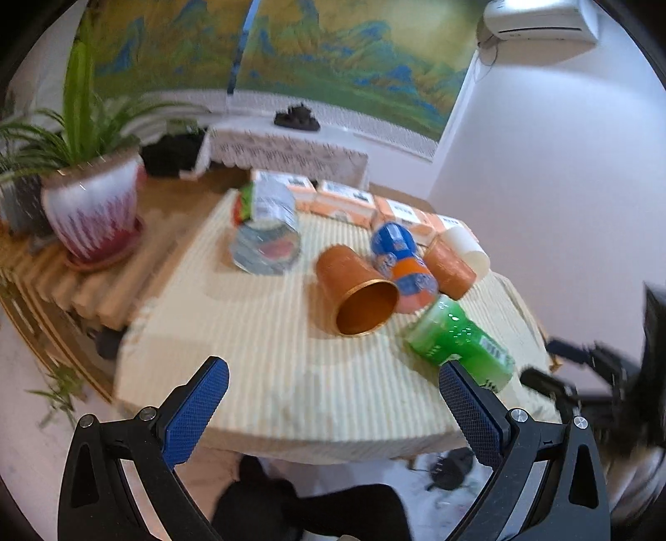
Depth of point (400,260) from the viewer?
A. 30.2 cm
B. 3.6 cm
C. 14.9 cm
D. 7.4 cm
A
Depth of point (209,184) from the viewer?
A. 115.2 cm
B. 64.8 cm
A
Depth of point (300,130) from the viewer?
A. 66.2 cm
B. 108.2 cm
B
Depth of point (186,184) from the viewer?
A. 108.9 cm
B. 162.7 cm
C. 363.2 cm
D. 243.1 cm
A
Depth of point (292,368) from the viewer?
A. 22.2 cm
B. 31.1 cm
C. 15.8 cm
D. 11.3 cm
A
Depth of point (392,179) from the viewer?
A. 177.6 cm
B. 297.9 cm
A
